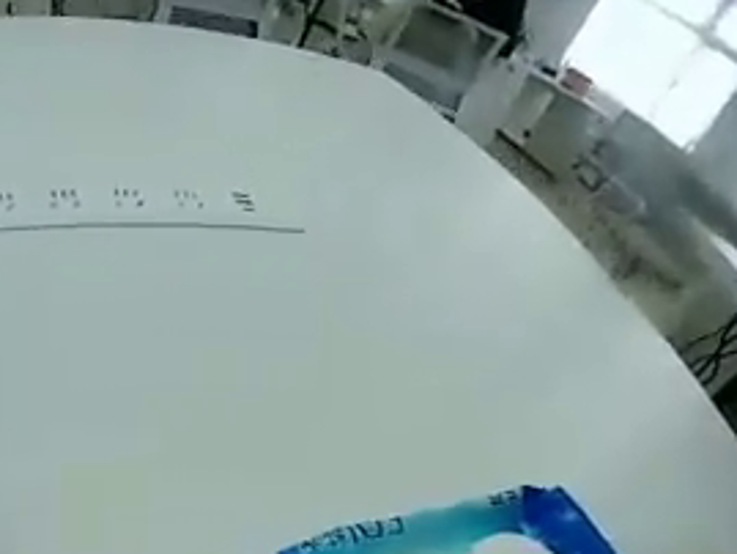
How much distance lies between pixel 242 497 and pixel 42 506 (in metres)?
0.081

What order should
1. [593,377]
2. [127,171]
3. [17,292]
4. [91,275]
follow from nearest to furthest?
1. [17,292]
2. [91,275]
3. [127,171]
4. [593,377]

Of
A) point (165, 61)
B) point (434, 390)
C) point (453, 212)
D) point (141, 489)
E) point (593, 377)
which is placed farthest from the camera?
point (165, 61)

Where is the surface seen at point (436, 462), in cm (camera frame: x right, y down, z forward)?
(3.6, 9.2, 28.1)

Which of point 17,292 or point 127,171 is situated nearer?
point 17,292

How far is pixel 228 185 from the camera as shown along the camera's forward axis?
426 millimetres

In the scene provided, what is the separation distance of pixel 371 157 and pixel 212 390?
39.8 cm

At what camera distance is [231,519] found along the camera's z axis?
20.4cm

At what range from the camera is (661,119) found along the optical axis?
3910mm

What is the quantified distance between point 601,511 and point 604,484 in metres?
0.028

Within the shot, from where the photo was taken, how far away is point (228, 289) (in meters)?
0.321

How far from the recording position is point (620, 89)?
4113mm

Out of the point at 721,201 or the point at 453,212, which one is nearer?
the point at 453,212

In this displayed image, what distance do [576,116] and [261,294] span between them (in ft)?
13.388

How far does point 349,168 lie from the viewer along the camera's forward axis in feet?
1.802

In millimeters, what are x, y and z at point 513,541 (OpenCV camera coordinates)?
(61, 102, 210)

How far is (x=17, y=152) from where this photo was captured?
36.3cm

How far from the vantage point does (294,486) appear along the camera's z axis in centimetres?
23.1

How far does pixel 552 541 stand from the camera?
0.222 meters

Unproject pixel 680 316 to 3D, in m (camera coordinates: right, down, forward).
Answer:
(1.129, 0.059, 1.897)

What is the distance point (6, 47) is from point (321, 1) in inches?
120.79

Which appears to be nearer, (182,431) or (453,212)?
(182,431)

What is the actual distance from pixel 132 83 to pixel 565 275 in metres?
0.485
